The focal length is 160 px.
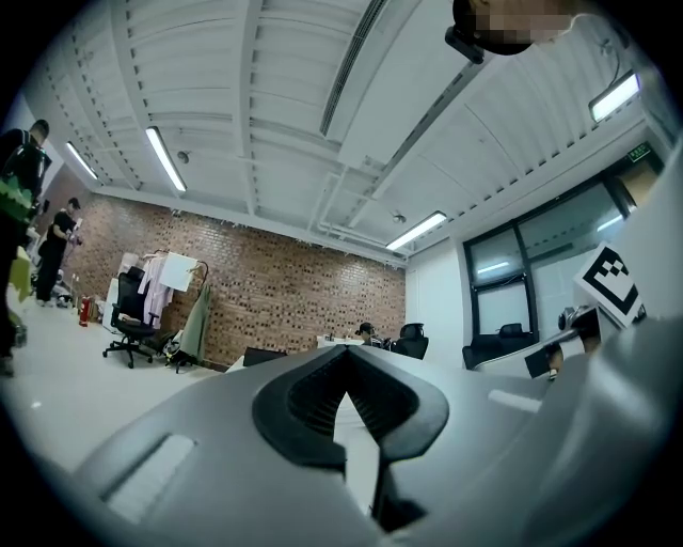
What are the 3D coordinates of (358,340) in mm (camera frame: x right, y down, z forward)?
(254, 1293, 2739)

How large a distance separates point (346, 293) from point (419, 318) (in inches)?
59.55

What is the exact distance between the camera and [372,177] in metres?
1.95

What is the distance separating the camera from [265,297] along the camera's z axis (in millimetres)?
2405

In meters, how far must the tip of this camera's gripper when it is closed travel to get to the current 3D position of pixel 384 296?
3.27

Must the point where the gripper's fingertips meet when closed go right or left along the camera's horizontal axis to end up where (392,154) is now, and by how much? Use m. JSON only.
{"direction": "right", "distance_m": 0.447}

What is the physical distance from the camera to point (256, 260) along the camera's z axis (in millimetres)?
2508

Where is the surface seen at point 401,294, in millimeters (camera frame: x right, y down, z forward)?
(1272, 573, 3401)

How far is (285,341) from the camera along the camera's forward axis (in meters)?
2.33

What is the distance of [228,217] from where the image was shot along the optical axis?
2.48m

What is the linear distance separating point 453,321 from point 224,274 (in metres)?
3.73

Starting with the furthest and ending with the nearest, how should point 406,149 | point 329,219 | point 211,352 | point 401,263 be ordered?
point 401,263
point 329,219
point 211,352
point 406,149

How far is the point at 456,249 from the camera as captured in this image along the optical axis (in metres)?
2.44

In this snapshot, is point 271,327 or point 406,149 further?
point 271,327

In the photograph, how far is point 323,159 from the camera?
176.8cm

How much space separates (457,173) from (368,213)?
4.797ft

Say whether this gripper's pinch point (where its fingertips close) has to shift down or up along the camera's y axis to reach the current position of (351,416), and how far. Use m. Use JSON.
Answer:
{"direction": "down", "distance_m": 0.470}

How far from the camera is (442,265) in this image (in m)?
2.67

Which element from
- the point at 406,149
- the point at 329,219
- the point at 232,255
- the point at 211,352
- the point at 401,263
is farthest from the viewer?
the point at 401,263

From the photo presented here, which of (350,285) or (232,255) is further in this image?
(350,285)

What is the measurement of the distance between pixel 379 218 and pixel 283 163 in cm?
175.3

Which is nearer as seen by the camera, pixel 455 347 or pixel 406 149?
pixel 406 149

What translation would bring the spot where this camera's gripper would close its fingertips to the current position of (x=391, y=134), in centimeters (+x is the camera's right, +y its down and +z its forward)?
(40.2, -122.1, 102.1)

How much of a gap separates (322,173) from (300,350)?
2.65 metres

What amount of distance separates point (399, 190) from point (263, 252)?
2.38m

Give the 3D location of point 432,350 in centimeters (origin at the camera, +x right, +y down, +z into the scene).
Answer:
(152.0, 141.7, 237.7)

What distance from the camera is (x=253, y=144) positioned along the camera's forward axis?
5.125ft
